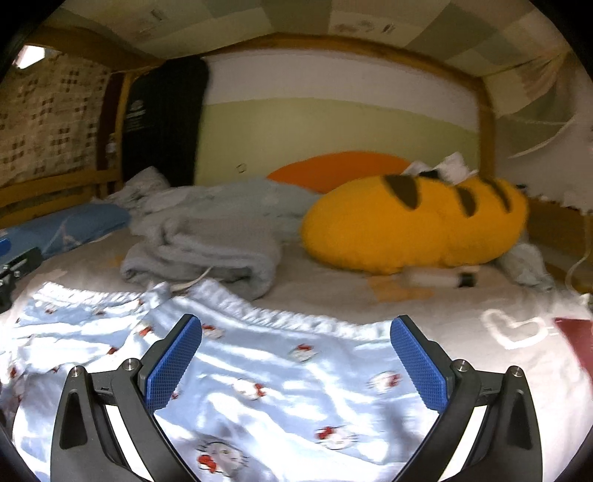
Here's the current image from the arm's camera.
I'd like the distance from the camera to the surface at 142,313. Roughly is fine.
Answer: Approx. 9 inches
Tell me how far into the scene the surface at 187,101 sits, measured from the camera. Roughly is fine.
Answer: Approx. 32 inches
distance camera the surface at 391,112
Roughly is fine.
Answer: Approx. 34 inches
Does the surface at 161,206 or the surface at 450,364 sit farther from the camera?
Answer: The surface at 161,206
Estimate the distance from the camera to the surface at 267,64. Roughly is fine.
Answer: Approx. 32 inches
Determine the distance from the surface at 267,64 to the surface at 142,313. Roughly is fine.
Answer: Approx. 44 inches
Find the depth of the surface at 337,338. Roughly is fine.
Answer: Approx. 10 inches
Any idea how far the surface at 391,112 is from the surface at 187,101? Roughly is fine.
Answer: Approx. 38 inches
